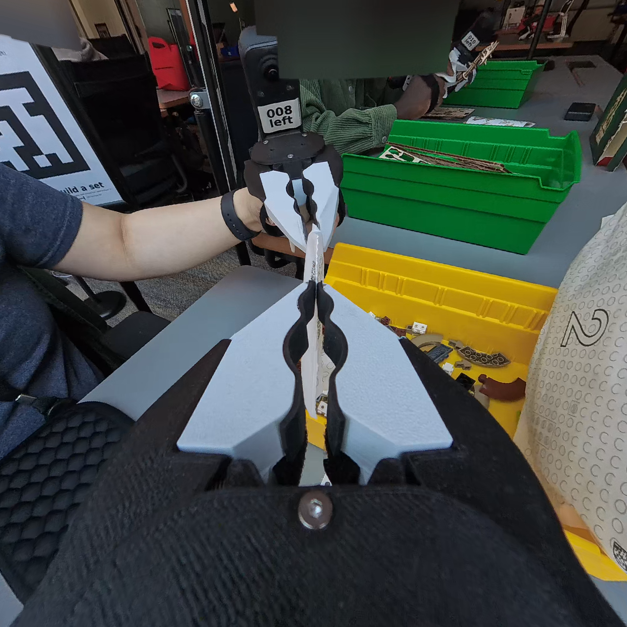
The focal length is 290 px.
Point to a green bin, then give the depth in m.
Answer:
(460,196), 0.363 m

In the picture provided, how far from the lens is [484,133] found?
46.7 centimetres

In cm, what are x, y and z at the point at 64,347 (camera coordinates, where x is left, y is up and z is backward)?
(35.2, -4.7, -41.9)

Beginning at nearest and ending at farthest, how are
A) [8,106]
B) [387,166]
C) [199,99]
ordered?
[387,166]
[199,99]
[8,106]

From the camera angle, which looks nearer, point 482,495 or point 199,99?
point 482,495

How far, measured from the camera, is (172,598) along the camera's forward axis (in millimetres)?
42

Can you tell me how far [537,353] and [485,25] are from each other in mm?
927

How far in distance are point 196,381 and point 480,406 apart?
0.250ft

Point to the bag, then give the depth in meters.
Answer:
(313, 263), 0.162 meters

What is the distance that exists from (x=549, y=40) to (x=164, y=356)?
4264mm

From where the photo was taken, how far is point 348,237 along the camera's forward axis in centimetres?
44.4

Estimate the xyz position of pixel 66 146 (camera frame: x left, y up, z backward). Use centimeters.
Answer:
(45.0, 30.7, -53.4)

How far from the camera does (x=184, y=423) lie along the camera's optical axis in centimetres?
7.1

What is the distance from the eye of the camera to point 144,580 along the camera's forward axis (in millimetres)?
44

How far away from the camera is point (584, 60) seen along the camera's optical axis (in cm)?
151.9

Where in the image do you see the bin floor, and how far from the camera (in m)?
(504, 411), 0.290 m

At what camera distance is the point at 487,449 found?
0.06 meters

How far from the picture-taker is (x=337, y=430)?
75 mm

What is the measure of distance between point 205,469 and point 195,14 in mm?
487

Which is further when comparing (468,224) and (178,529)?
(468,224)
